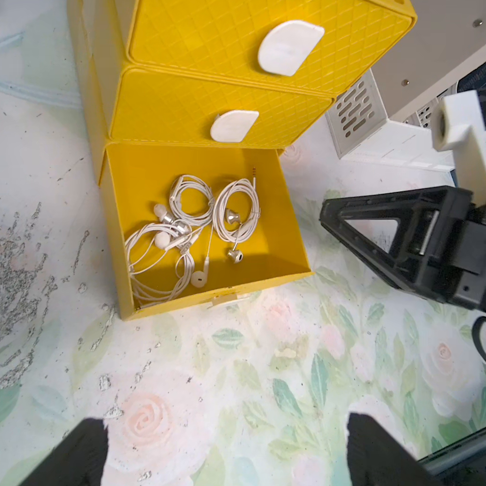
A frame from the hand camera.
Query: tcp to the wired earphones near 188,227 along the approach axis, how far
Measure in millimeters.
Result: approx. 232 mm
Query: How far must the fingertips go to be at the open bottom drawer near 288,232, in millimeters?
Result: approx. 267 mm
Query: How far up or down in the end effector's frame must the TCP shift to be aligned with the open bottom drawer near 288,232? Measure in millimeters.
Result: 60 mm down
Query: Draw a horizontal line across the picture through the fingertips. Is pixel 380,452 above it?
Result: no
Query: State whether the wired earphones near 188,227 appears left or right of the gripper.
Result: left
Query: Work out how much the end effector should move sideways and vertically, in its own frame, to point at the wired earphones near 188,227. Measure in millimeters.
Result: 37 mm left and 46 mm down
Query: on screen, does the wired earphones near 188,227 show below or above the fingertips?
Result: above
